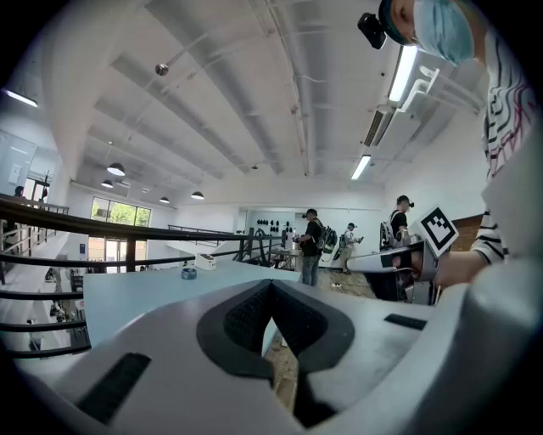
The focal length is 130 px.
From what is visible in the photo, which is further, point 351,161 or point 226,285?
point 351,161

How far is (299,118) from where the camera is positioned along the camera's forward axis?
223.3cm

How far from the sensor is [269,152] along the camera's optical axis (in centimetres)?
401.2

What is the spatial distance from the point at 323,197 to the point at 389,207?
244.8cm

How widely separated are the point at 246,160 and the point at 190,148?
6.833 ft

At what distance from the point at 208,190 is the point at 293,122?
5095 millimetres

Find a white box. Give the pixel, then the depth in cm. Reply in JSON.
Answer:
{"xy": [205, 262], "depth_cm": 86.2}

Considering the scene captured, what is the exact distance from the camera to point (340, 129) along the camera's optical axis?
8.173 feet

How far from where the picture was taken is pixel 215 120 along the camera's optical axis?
2.722m

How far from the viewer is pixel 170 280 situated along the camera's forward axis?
0.546 metres

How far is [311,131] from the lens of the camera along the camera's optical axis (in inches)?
104.83

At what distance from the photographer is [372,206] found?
13.088 feet

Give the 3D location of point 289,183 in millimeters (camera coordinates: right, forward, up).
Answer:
(768, 5059, 1396)

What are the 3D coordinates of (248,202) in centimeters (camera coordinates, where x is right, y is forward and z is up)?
(-97.0, 542.1, 63.9)

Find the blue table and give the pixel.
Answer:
(127,300)

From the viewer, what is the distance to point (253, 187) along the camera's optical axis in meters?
5.473

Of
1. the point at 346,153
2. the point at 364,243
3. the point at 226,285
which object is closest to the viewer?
the point at 226,285

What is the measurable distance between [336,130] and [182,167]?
565.9 centimetres

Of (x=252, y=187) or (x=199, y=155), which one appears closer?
(x=199, y=155)
